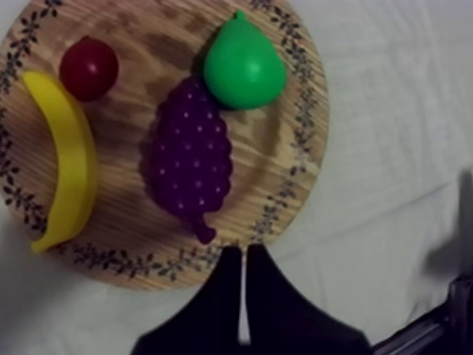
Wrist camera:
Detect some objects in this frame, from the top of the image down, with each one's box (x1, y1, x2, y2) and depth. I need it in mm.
green toy pear: [204, 11, 287, 110]; 273 mm
red toy fruit: [59, 37, 119, 102]; 259 mm
yellow toy banana: [23, 71, 97, 253]; 269 mm
purple toy grapes: [150, 76, 232, 244]; 279 mm

